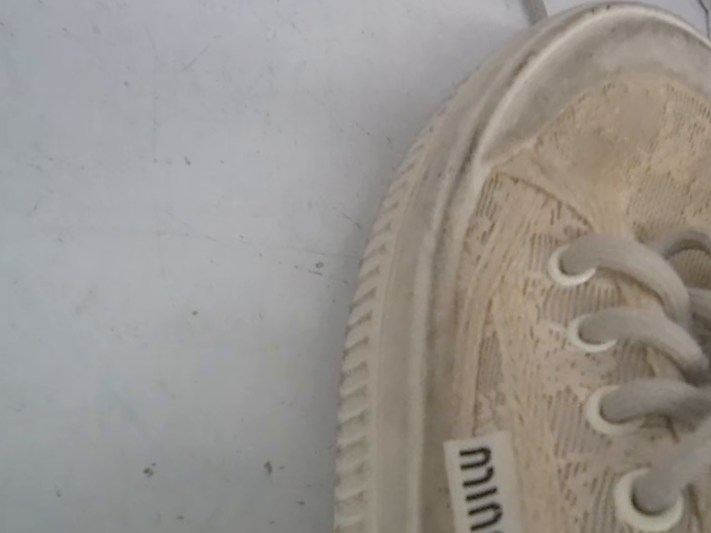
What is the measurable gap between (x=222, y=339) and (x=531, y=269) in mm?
76

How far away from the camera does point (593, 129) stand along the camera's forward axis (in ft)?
0.458

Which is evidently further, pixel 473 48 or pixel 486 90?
pixel 473 48

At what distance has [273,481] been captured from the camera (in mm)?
149

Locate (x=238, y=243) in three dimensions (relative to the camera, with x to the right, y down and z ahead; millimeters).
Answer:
(-25, -3, 170)

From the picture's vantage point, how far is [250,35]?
0.195 meters

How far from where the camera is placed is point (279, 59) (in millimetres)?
194

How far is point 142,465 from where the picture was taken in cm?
14.6

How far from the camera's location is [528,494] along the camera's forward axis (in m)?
0.087

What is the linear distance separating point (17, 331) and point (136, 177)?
41mm

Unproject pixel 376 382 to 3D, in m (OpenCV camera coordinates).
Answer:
(0.004, 0.018, 0.111)

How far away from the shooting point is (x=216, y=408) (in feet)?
0.503

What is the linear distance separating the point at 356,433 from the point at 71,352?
7.3 centimetres

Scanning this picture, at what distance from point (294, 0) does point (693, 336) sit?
0.462 feet

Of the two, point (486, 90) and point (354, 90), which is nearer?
point (486, 90)

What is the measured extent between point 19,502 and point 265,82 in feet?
0.355

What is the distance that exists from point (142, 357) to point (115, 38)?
74 mm

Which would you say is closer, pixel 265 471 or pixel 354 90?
pixel 265 471

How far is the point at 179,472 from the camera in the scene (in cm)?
14.6

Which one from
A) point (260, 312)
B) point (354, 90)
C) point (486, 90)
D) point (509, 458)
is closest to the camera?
point (509, 458)

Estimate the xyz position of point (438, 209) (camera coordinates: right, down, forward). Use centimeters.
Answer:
(1.6, -0.9, 12.5)

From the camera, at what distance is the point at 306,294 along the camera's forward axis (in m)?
0.168

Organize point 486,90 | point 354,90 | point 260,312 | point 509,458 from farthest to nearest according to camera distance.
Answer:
1. point 354,90
2. point 260,312
3. point 486,90
4. point 509,458
